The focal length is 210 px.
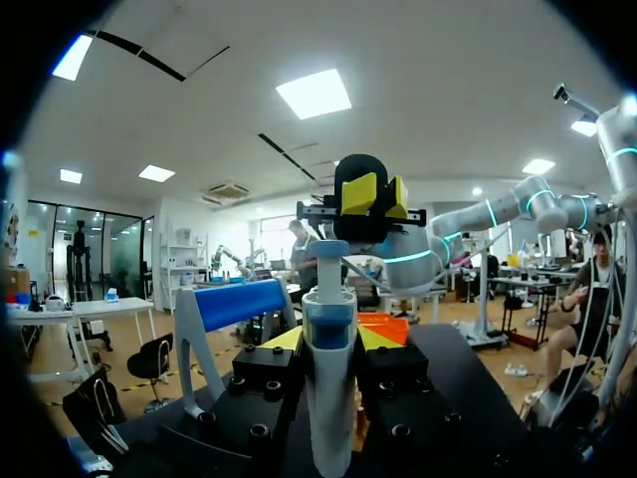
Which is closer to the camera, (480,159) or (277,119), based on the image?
(277,119)

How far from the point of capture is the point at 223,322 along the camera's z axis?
30.4 centimetres

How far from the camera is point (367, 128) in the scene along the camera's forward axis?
2.32 m

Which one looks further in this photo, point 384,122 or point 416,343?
point 384,122

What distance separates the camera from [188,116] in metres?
1.59

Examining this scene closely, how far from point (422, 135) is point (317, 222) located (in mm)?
2920

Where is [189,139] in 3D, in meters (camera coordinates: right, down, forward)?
(-1.806, -1.420, 2.022)

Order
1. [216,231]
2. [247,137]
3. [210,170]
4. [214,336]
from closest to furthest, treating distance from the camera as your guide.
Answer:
[247,137], [214,336], [210,170], [216,231]

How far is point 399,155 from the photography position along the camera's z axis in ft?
9.82

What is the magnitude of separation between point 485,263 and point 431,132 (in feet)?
5.95

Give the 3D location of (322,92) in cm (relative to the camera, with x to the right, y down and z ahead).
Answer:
(-5.8, -146.4, 156.8)

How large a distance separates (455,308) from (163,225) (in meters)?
6.42

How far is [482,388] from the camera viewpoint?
0.31 meters

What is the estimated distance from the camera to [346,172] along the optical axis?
249 millimetres

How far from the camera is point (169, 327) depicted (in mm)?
2605

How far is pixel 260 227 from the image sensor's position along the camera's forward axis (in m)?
6.24

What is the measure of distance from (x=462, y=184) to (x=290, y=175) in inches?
139.90

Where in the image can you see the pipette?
(328, 389)
